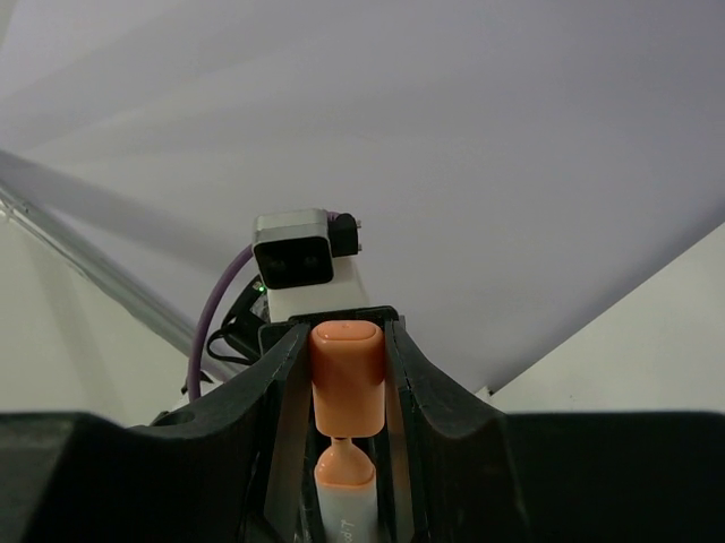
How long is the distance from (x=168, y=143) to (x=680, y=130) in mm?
697

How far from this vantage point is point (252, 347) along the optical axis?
12.66 inches

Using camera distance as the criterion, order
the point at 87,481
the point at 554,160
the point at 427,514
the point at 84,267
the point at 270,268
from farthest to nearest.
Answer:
the point at 84,267 → the point at 554,160 → the point at 270,268 → the point at 427,514 → the point at 87,481

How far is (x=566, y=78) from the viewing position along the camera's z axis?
1.779ft

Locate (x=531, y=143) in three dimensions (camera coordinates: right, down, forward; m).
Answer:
(0.218, -0.172, 0.580)

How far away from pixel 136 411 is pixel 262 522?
1.07 m

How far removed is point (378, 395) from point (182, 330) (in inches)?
27.94

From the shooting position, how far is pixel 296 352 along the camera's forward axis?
0.375 feet

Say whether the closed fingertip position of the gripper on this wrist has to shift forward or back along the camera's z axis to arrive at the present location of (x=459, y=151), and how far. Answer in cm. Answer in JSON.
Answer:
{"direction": "forward", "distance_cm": 45.2}

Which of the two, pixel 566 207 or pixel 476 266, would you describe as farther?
pixel 476 266

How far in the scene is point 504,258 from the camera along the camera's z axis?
650mm

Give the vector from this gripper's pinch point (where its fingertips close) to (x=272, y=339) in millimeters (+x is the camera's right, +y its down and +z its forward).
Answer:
(-46, 17, 98)

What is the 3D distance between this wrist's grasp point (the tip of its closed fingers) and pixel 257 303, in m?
0.18

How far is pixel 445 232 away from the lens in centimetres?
65.1

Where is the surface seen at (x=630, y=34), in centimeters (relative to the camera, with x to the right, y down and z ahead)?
(30.7, -27.8, 51.1)

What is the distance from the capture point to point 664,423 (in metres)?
0.03

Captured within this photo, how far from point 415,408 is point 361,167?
1.918ft

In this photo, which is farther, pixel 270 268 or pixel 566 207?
pixel 566 207

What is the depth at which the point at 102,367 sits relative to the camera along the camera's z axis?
962 mm

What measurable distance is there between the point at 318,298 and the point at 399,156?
1.338ft

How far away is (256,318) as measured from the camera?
0.32 meters

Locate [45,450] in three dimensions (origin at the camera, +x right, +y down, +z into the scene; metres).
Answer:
(-0.024, 0.013, 0.033)

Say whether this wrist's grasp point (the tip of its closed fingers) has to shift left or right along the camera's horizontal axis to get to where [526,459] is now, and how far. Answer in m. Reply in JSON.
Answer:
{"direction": "right", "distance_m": 0.017}

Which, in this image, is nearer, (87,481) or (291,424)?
(87,481)

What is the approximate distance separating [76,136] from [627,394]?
84.7cm

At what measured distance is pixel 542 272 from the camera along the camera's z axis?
64.6cm

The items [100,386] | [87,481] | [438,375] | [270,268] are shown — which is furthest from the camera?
[100,386]
